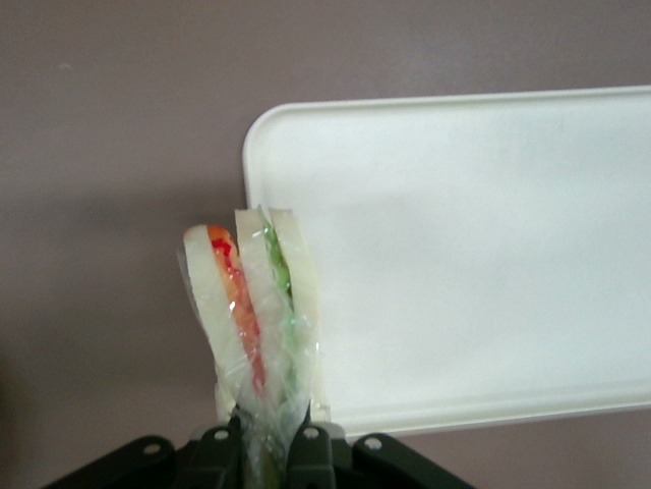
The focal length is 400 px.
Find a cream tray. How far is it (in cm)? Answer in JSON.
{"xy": [477, 255], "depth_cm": 30.8}
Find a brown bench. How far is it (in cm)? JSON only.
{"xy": [122, 122], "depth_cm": 26.6}
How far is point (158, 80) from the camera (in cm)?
26.2
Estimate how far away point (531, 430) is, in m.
0.353
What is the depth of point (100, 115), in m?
0.264
